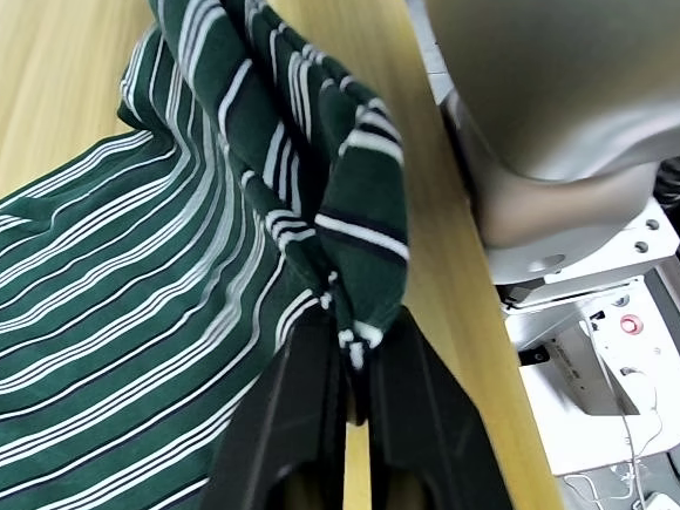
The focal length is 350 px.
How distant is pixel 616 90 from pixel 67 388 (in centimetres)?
25.3

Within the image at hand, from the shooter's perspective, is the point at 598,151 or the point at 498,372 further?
the point at 498,372

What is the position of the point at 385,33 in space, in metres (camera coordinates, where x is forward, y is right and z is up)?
(0.246, 0.031, 0.149)

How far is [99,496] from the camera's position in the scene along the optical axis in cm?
15.6

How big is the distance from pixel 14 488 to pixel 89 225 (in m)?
0.143

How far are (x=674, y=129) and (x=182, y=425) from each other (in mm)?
209

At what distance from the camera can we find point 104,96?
0.932 ft

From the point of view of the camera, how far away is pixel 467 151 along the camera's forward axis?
192 millimetres

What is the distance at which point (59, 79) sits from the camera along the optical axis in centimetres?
30.8

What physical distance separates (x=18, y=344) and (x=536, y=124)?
0.270 meters

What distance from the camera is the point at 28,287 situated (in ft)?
0.699

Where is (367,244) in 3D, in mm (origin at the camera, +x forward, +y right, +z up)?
(68, 5, 2)

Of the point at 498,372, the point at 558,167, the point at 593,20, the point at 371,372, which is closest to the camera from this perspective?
the point at 371,372

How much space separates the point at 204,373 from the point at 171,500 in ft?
0.175

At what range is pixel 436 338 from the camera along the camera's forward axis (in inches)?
6.36

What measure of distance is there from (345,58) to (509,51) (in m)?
0.161

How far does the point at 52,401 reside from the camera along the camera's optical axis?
0.179 metres

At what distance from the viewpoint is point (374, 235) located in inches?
2.69

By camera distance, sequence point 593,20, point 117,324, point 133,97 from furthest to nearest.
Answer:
point 133,97
point 117,324
point 593,20

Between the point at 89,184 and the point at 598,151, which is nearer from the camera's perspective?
the point at 598,151

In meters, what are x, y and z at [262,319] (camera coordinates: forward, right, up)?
(0.157, -0.035, -0.029)

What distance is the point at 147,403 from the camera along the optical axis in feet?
0.560
